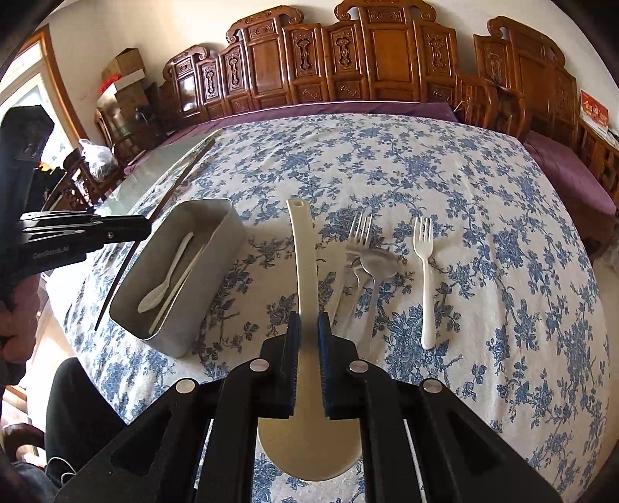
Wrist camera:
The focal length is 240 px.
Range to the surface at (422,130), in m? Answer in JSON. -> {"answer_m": 0.455}
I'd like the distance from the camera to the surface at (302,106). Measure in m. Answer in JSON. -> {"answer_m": 1.075}
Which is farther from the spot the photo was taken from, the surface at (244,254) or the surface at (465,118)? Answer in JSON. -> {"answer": "surface at (465,118)"}
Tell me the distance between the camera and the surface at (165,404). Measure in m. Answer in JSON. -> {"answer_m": 0.054}
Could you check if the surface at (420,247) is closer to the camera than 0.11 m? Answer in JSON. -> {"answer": false}
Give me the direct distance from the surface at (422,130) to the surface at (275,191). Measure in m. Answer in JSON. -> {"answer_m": 0.385}
